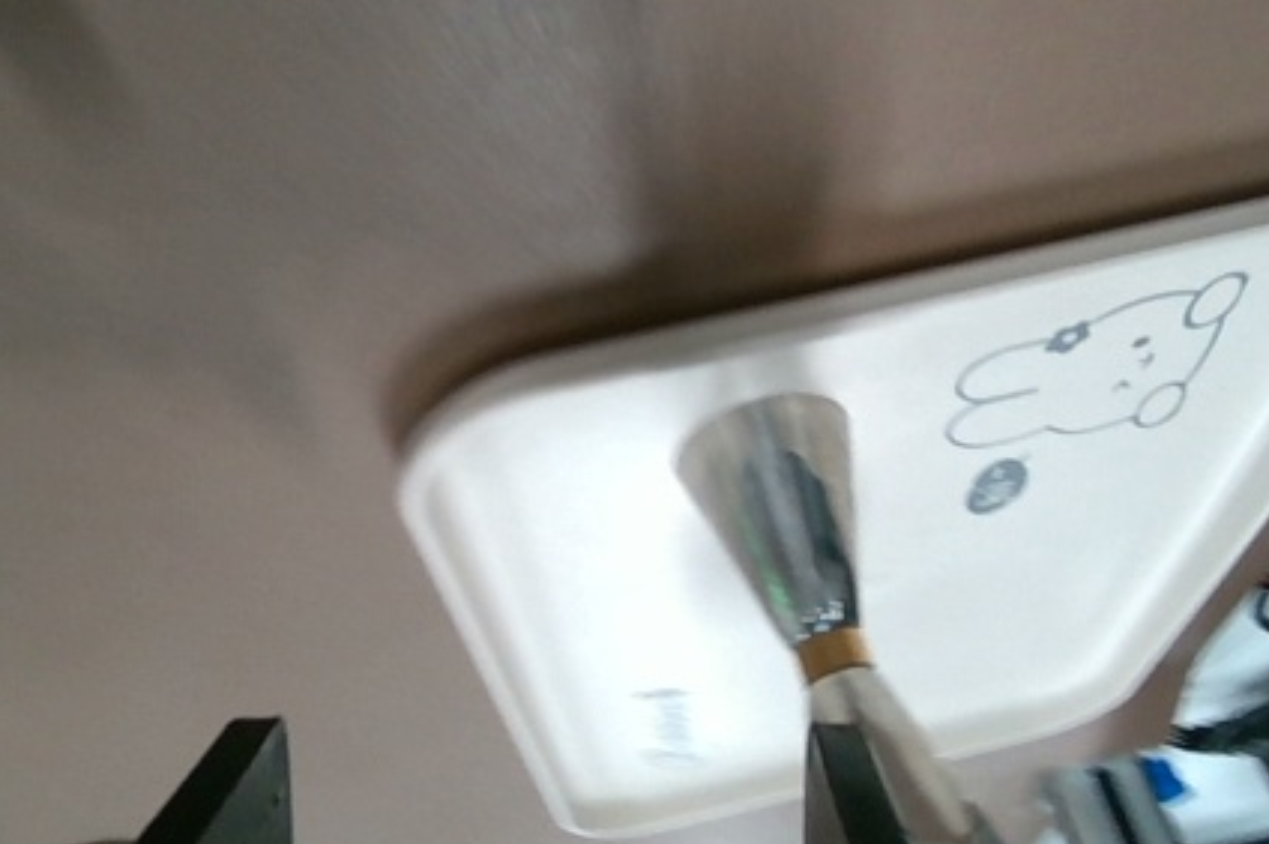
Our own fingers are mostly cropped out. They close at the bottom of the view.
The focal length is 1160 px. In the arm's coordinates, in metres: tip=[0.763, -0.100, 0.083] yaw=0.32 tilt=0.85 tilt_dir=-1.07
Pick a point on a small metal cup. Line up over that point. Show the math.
Small metal cup: pixel (773, 513)
Spot straight below the gripper: (457, 342)
Error right in the picture ≈ 0.059 m
Error up in the picture ≈ -0.046 m
Picture right, in the arm's axes = (cos(yaw), sin(yaw)) = (cos(0.32), sin(0.32)) = (0.949, 0.315)
Picture up, in the arm's axes = (-sin(yaw), cos(yaw)) = (-0.315, 0.949)
Move = error right * picture right + error up * picture up = 0.059 * (0.949, 0.315) + (-0.046) * (-0.315, 0.949) = (0.070, -0.025) m
Goal = tip + move = (0.763, -0.100) + (0.070, -0.025) = (0.833, -0.125) m
Length of the move = sqrt(0.070^2 + (-0.025)^2) = 0.074 m
Lined up before the move (within 0.02 m)? 0.074 >= 0.02, so no
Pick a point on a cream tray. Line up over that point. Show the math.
Cream tray: pixel (609, 633)
Spot straight below the gripper: (457, 342)
Error right in the picture ≈ 0.026 m
Error up in the picture ≈ -0.137 m
Picture right, in the arm's axes = (cos(yaw), sin(yaw)) = (cos(0.32), sin(0.32)) = (0.949, 0.315)
Picture up, in the arm's axes = (-sin(yaw), cos(yaw)) = (-0.315, 0.949)
Move = error right * picture right + error up * picture up = 0.026 * (0.949, 0.315) + (-0.137) * (-0.315, 0.949) = (0.068, -0.122) m
Goal = tip + move = (0.763, -0.100) + (0.068, -0.122) = (0.831, -0.222) m
Length of the move = sqrt(0.068^2 + (-0.122)^2) = 0.140 m
Lined up before the move (within 0.02 m)? 0.140 >= 0.02, so no
